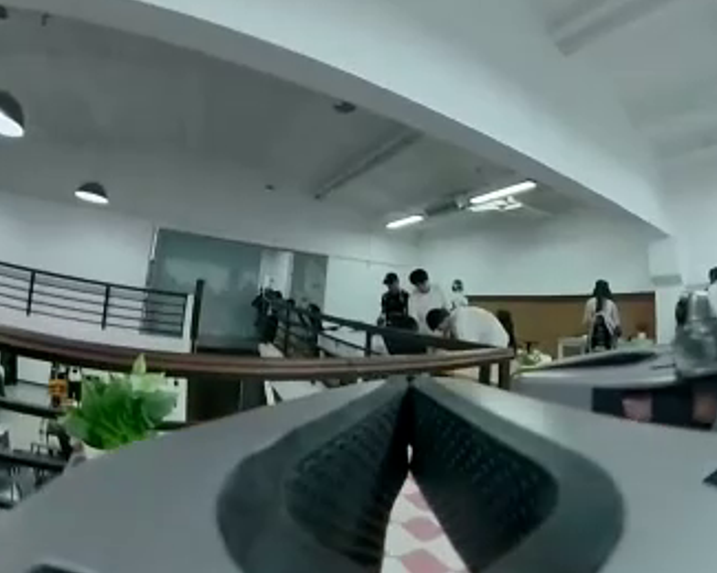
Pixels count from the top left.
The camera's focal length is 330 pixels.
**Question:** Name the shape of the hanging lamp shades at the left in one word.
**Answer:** Dome

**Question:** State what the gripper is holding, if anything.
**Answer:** Nothing that can be seen

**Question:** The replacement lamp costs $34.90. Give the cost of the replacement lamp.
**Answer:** $34.90

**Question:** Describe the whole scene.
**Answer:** This is a wide-angle view of an indoor space with white walls, dark railings and a sloped ceiling with lights. Several people are gathered in the background, some of them leaning over. A leafy green plant stands at the left, and the dark gripper fingers fill the foreground.

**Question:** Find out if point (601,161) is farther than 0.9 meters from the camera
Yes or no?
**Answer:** Yes.

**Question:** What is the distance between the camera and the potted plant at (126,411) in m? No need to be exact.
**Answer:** 0.6 meters.

